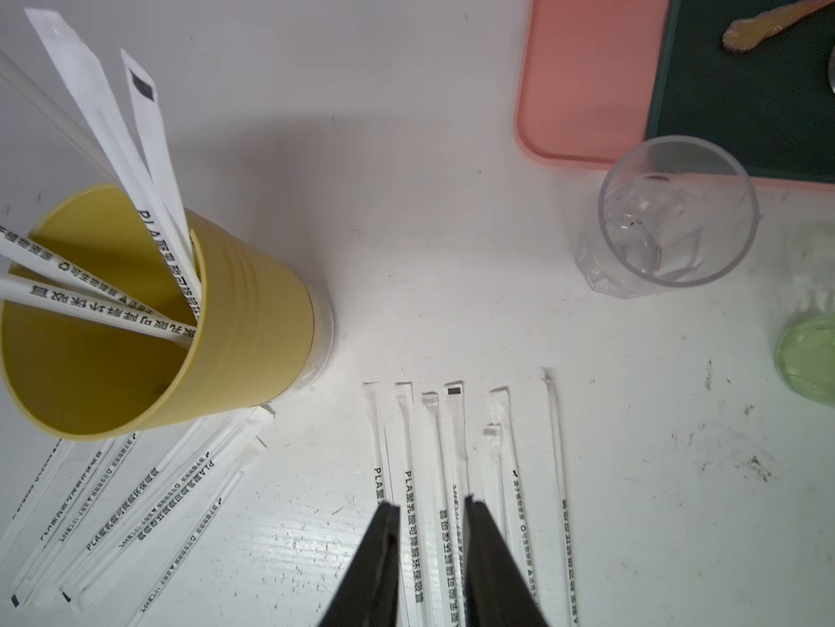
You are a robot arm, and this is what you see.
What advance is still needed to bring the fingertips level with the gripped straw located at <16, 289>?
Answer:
3.8 inches
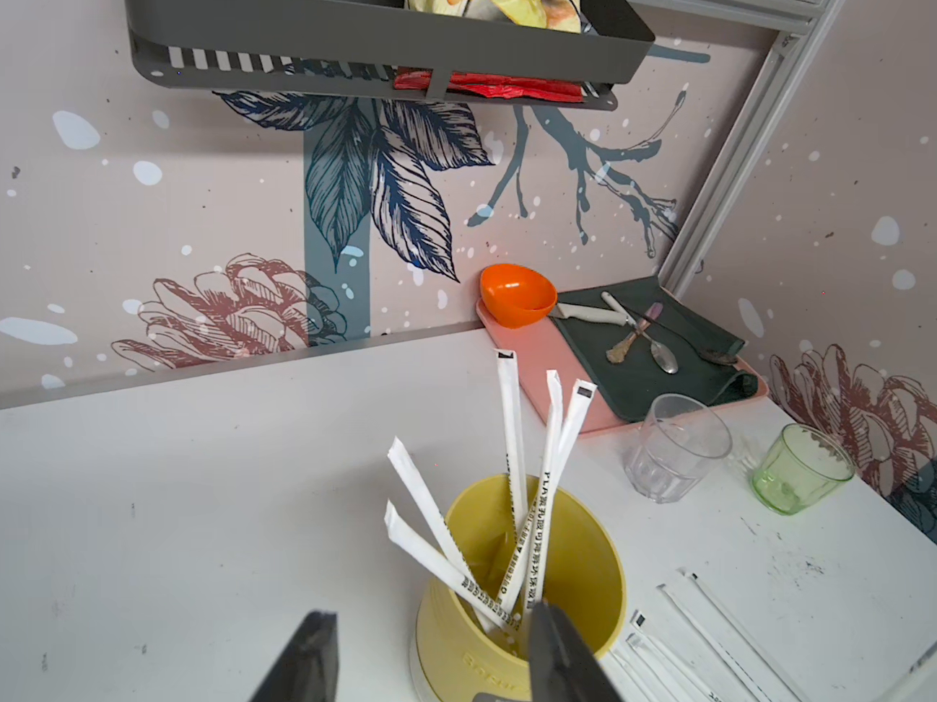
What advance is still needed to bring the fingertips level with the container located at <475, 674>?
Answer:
4.2 inches
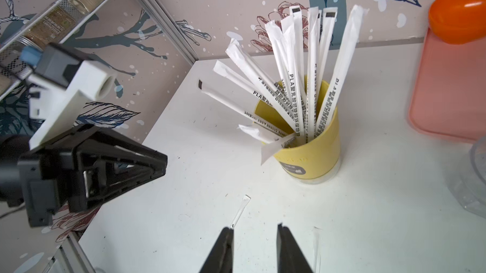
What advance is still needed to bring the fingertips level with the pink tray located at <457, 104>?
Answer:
9.0 inches
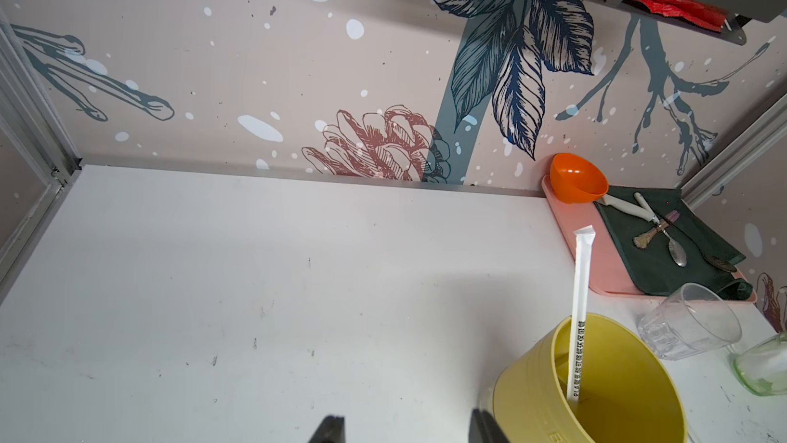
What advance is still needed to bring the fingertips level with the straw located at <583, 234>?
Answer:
6.5 inches
